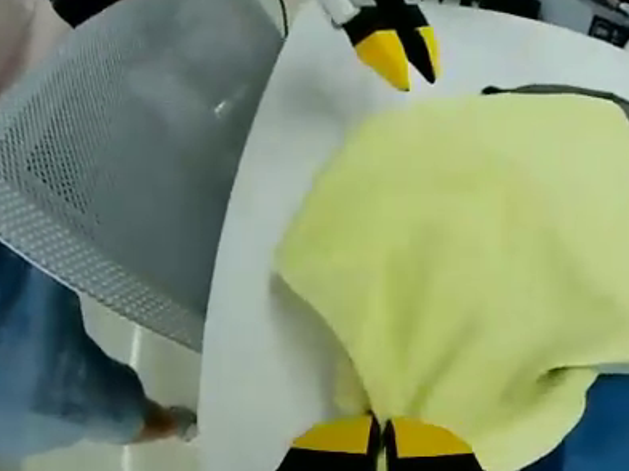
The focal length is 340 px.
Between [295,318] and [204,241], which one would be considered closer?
[295,318]

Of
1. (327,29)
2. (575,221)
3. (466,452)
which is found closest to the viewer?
(466,452)

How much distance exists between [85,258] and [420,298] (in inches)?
6.32

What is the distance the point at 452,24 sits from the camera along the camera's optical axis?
17.12 inches

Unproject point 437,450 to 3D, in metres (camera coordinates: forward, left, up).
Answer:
(0.074, -0.031, -0.059)

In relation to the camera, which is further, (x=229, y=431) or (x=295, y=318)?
(x=295, y=318)

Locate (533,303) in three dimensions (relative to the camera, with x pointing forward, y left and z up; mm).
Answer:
(144, -110, -34)

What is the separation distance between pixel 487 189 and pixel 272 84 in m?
0.244

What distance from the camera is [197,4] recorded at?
0.896ft

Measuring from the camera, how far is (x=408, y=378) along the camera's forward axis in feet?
0.431

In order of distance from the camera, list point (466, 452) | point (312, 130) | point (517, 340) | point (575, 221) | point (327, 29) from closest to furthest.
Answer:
point (466, 452), point (517, 340), point (575, 221), point (312, 130), point (327, 29)

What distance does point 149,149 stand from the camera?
0.638 ft

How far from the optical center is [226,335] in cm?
17.0

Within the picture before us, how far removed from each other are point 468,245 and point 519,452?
0.109 metres

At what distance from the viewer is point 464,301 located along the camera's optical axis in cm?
14.8

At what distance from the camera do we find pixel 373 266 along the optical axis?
0.568ft

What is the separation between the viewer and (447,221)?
0.180 metres

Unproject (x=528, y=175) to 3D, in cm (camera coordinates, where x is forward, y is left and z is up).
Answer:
(19.5, -14.3, 4.4)

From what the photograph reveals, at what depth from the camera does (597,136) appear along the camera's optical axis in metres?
0.222

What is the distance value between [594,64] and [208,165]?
1.958 feet

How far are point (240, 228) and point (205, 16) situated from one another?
0.240 metres

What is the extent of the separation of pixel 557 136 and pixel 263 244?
24.4 centimetres

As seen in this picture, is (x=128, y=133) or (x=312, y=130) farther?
(x=312, y=130)
